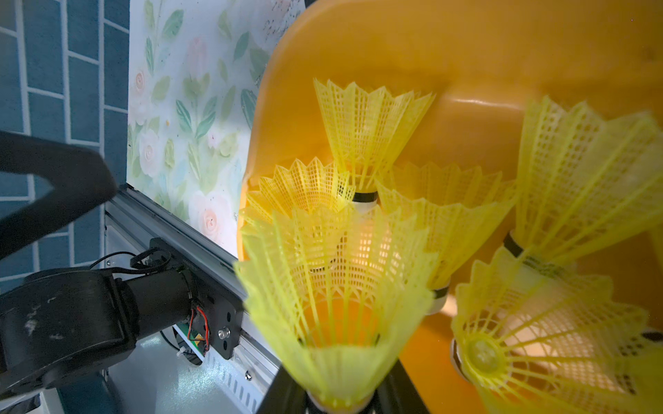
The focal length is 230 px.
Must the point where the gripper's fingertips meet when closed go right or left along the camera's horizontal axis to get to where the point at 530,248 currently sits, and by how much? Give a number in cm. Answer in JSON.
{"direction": "right", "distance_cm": 8.4}

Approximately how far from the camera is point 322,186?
5.71 inches

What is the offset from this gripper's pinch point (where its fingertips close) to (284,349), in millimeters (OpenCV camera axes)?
(-15, -13, -26)

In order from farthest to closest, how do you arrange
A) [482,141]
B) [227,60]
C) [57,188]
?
1. [227,60]
2. [482,141]
3. [57,188]

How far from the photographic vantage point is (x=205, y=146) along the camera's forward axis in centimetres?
27.0

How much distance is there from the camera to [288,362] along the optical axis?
6.6cm

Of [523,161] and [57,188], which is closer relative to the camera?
[57,188]

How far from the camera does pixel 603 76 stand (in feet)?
0.31

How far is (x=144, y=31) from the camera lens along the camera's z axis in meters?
0.32

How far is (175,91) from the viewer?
29.4 centimetres

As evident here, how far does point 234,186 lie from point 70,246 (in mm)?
439

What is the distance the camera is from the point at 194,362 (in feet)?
1.03

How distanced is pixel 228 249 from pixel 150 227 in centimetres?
19.1

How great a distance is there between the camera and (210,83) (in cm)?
25.6

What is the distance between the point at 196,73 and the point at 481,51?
11.37 inches

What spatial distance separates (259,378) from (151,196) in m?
0.29

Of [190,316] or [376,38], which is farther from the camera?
[190,316]

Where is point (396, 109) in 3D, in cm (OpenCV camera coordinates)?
(3.0, -4.5, 11.0)

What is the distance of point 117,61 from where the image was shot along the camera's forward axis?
40.7 centimetres

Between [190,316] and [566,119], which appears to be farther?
[190,316]

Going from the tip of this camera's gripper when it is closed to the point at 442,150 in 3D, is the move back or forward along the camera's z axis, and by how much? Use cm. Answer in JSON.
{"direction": "forward", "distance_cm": 4.4}

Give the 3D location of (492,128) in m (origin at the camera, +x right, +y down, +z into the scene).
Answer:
(0.087, -0.042, 0.126)

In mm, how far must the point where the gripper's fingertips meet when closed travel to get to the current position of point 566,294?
99

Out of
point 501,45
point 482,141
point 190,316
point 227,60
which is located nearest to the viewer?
point 501,45

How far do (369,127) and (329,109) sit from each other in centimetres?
2.3

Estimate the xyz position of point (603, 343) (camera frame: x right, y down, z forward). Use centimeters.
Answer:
(10.4, 4.7, 8.9)

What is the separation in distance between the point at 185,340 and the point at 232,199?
0.673 feet
